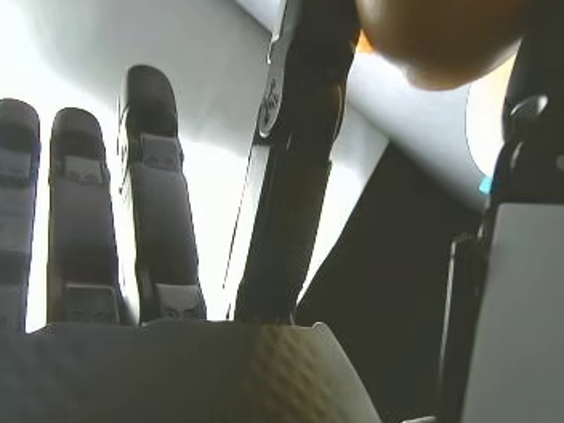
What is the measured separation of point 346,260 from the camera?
664 mm

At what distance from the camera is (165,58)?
35.2cm

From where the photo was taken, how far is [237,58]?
0.394 meters

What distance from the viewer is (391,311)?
2.397ft

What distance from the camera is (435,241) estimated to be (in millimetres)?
758

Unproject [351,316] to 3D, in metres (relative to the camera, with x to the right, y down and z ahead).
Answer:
(0.095, 0.144, 0.686)

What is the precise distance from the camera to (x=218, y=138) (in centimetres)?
40.3

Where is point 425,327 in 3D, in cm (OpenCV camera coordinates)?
(22.2, 18.0, 77.4)

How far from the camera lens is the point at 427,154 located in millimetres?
556

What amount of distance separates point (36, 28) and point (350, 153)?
0.326m

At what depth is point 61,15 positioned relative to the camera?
29.7 cm

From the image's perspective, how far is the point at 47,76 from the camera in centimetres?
30.1

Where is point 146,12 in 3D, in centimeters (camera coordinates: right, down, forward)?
(-8.5, -12.4, 33.2)
